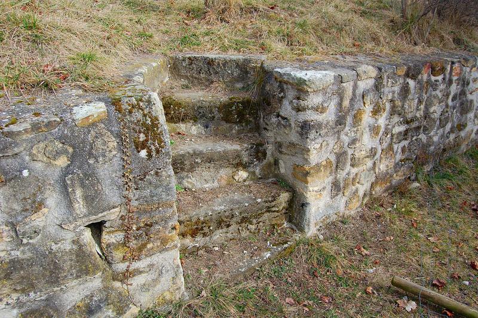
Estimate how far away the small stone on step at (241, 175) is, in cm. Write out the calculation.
Edge pixels: (233, 176), (248, 176)
Real size ≈ 12.8 cm
Apparent size = 248 - 233 = 15 px
Focal length ≈ 360 px
Distance from the camera = focal length · real size / apparent size = 360 · 12.8 / 15 = 307.2 cm
